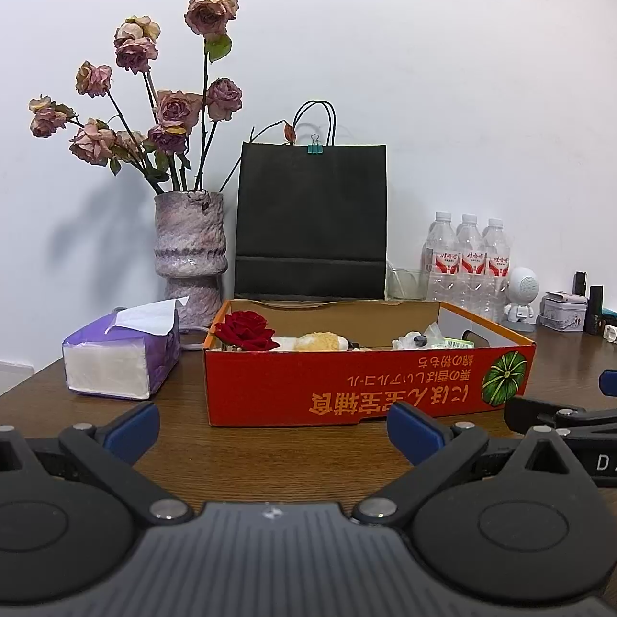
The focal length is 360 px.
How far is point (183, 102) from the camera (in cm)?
44.3
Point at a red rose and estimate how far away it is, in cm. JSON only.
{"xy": [245, 330], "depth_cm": 32.5}
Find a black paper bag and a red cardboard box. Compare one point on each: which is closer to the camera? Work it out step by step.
Black paper bag: pixel (312, 214), depth ≈ 57.8 cm
Red cardboard box: pixel (253, 388), depth ≈ 28.8 cm
Depths: 28.8 < 57.8
Closer to the camera: red cardboard box
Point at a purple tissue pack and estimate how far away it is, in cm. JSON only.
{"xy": [120, 363], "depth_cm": 33.1}
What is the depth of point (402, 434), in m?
0.124
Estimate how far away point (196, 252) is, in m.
0.586
